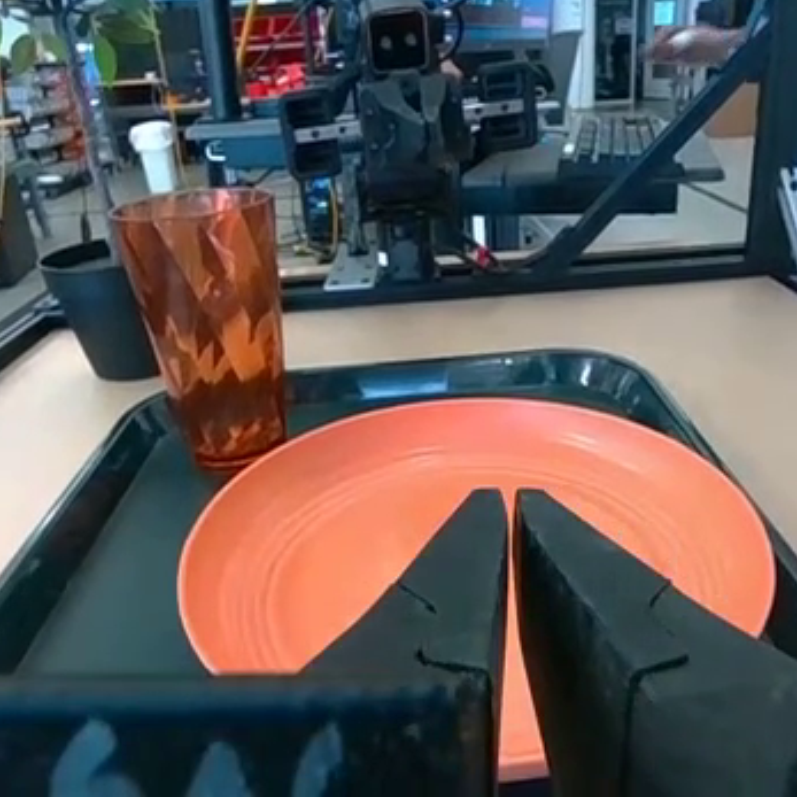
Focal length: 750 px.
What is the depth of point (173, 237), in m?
0.405
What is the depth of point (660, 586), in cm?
7.3
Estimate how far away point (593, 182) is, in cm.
99.1
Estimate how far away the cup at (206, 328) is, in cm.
43.9
